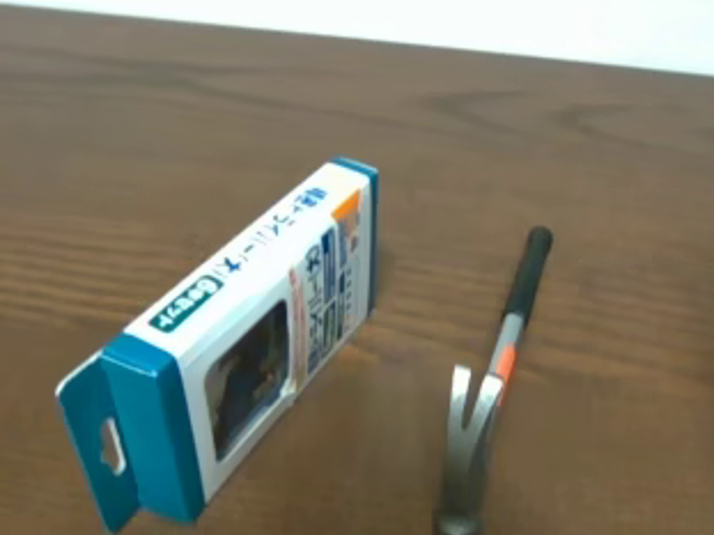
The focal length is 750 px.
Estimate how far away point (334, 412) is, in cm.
30.6
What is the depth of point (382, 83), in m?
0.543
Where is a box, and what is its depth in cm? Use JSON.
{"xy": [173, 400], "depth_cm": 22.4}
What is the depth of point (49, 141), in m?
0.452
